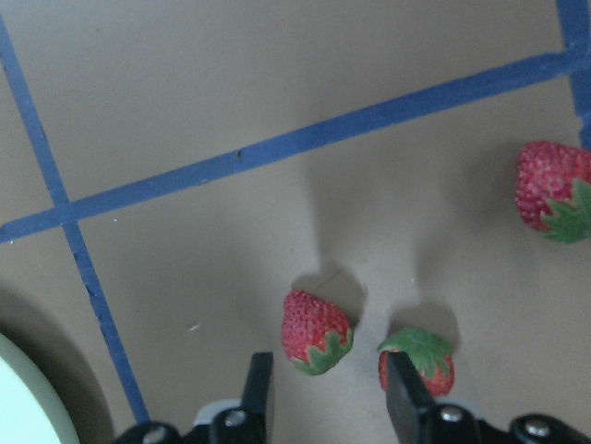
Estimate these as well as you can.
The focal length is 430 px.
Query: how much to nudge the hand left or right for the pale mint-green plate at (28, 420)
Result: It comes to 0.17 meters to the left.
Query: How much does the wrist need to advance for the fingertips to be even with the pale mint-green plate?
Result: Estimated 0.07 meters.
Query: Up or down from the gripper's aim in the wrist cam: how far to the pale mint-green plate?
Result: The pale mint-green plate is 0.06 meters down.
